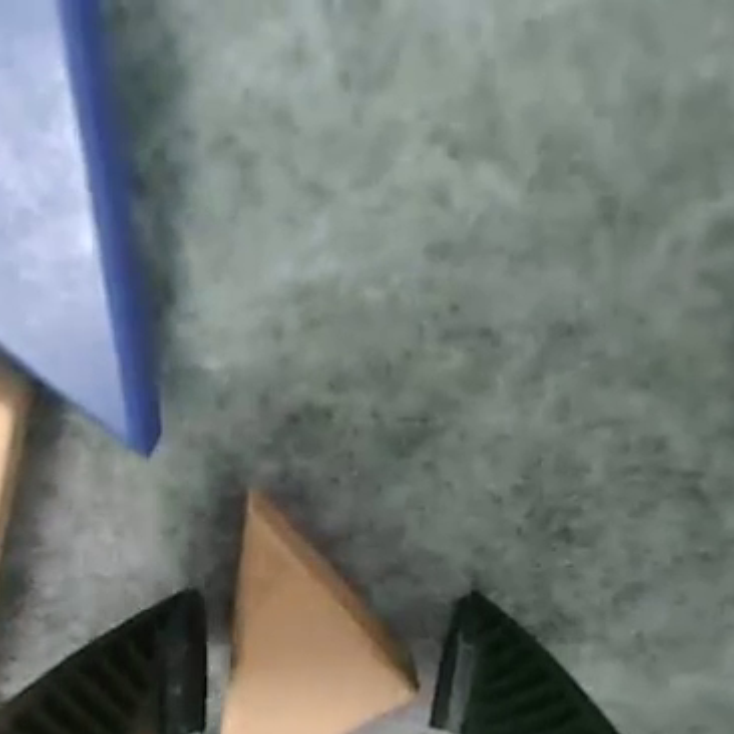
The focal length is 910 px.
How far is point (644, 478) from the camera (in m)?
0.106
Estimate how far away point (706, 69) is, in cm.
8.6
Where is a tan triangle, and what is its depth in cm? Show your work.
Pixel: (317, 670)
Endpoints: (236, 648), (411, 669)
Span in pixels = sqrt((411 - 236)**2 + (669 - 648)**2) = 176 px
Actual span ~ 2.2 cm
Distance = focal length * actual span / span in pixels = 910 * 2.2 / 176 = 11.4 cm
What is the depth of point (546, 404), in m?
0.103
